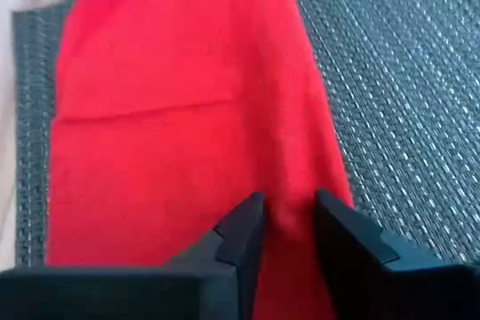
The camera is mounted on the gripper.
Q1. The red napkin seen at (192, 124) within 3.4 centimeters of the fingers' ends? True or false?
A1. false

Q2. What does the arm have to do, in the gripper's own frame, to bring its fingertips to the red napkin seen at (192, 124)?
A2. left 4.4 centimeters, up 2.7 centimeters, forward 2.7 centimeters

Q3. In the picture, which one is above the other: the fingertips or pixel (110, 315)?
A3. the fingertips

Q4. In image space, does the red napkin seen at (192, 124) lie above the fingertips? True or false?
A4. true

